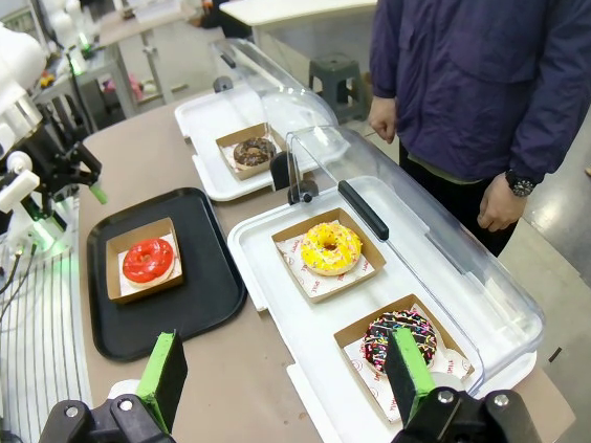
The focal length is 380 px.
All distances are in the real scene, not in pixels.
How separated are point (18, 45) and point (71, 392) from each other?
625mm

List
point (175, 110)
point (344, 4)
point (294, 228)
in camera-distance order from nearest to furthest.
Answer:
point (294, 228) < point (175, 110) < point (344, 4)

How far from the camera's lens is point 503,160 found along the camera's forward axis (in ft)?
2.03

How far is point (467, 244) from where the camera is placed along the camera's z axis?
0.53m

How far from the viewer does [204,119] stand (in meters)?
0.97

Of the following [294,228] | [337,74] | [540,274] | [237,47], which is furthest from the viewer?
[337,74]

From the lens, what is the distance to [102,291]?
61.4 cm

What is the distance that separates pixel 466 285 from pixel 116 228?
2.156ft

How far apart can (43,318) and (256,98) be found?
0.79 metres

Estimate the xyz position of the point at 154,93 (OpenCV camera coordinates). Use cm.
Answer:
(-108.8, -97.6, 267.1)

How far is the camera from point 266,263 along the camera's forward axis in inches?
23.89

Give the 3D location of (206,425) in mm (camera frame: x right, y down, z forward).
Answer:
(-117, 264, 435)

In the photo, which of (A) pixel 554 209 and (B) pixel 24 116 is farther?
(A) pixel 554 209

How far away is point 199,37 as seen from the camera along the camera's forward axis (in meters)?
2.72

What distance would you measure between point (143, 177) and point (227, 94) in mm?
368

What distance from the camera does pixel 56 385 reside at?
1.983 feet

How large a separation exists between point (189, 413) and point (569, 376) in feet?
4.52

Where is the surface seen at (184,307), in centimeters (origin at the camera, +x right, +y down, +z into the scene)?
(-17.5, 13.5, 57.2)

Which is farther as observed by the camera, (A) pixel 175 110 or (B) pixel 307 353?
(A) pixel 175 110

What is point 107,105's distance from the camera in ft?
8.69

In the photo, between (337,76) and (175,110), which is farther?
(337,76)

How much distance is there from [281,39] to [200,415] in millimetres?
2509

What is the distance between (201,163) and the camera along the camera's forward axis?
0.80m
